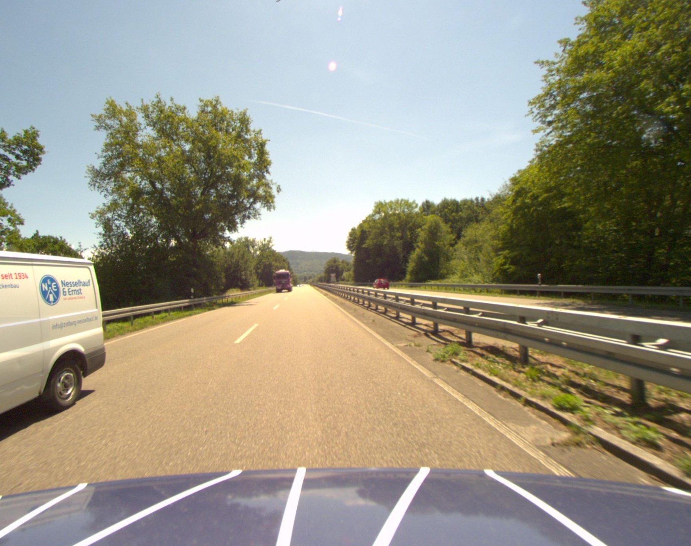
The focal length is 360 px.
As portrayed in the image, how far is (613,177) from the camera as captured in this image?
79.1ft

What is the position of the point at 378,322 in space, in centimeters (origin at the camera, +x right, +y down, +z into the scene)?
(111, 185, 1370)

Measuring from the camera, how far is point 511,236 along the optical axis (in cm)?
2924

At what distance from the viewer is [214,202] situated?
2425 centimetres

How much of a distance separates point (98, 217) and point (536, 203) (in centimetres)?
3407

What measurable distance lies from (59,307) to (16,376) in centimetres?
102

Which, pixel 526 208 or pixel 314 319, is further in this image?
pixel 526 208

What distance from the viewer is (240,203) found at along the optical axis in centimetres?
2901

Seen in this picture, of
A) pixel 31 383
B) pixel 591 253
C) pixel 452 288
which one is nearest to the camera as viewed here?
pixel 31 383

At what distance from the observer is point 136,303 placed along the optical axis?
22.0 m

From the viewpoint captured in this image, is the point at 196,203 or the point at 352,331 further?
the point at 196,203

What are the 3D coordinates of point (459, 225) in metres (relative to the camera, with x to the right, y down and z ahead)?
(23.54, -9.92, 81.94)

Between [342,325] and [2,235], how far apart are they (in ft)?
82.4

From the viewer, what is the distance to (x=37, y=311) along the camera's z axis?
3.77m

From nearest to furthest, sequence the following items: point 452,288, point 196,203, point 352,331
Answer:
point 352,331
point 196,203
point 452,288

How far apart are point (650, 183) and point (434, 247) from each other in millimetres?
38303

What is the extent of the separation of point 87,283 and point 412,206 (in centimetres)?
6788

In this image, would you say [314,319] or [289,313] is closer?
[314,319]

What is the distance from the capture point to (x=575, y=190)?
20.3 meters

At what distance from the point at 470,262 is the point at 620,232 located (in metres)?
30.0

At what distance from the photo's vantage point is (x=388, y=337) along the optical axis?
1023 cm

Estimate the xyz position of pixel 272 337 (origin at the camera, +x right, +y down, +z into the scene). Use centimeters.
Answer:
(-223, 192, 1057)

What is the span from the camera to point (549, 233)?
26522 mm
